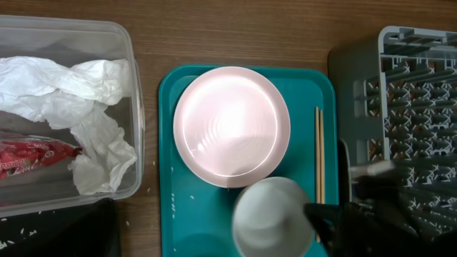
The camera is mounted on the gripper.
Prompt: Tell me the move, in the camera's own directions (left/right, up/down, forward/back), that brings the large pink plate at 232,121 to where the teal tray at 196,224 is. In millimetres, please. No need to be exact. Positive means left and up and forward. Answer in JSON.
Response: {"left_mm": 57, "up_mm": -160, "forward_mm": -17}

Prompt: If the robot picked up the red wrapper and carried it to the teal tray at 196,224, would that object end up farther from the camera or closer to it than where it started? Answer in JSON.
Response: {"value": "farther"}

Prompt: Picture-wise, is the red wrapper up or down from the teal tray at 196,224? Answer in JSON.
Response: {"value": "up"}

